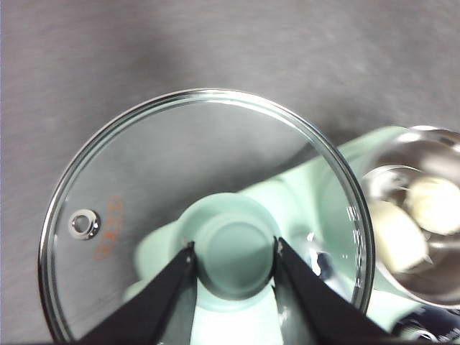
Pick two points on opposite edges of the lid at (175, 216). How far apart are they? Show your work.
Actual size ~ 15.1 cm
Endpoints: (47, 216), (368, 216)
Size in the image = 368 - 47 = 321 px
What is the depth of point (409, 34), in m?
0.486
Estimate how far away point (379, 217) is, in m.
0.293
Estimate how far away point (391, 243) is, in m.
0.284
